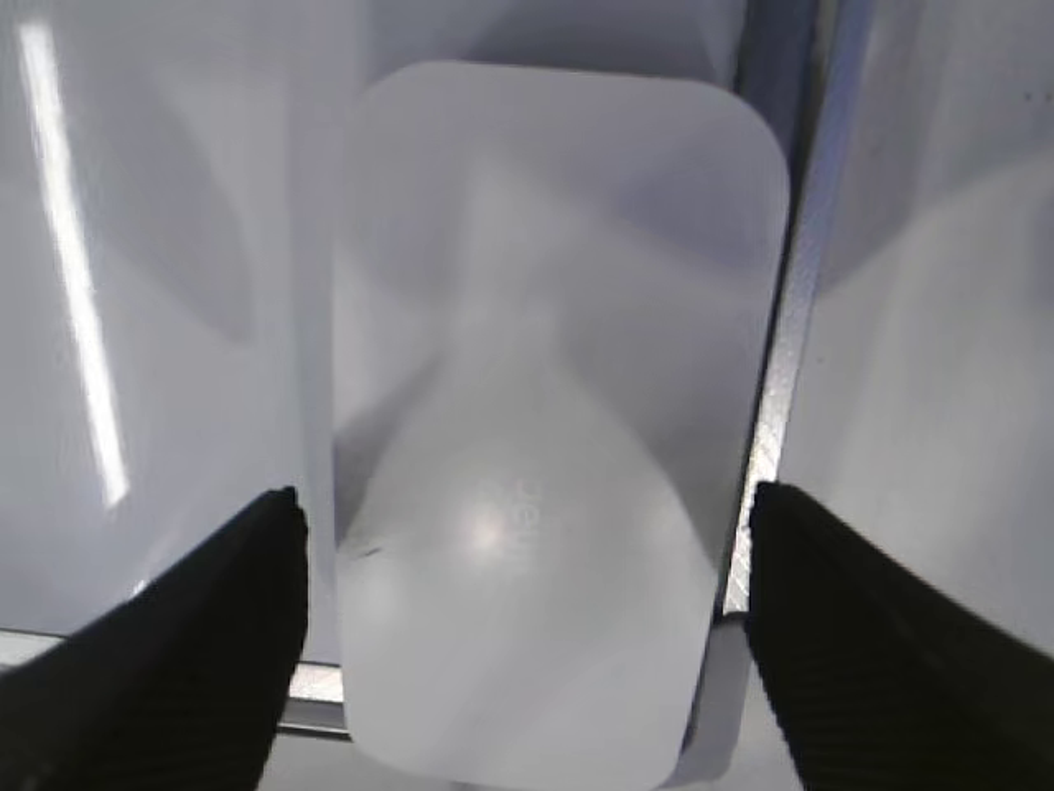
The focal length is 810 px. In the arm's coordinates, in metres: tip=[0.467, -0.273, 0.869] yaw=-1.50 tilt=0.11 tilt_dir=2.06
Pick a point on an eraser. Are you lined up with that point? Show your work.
Eraser: at (552, 414)
Where the gripper would land: (526, 508)
Offset right in the picture: about 0.004 m
Offset up in the picture: about 0.017 m
Picture right, in the arm's axes = (cos(yaw), sin(yaw)) = (cos(-1.50), sin(-1.50)) = (0.071, -0.997)
Picture up, in the arm's axes = (-sin(yaw), cos(yaw)) = (0.997, 0.071)
Move = offset right * picture right + offset up * picture up = 0.004 * (0.071, -0.997) + 0.017 * (0.997, 0.071) = (0.017, -0.003) m
Target = tip + move = (0.467, -0.273) + (0.017, -0.003) = (0.484, -0.276) m
Distance to move = sqrt(0.017^2 + (-0.003)^2) = 0.017 m
Lined up (within 0.02 m)? 0.017 < 0.02, so yes
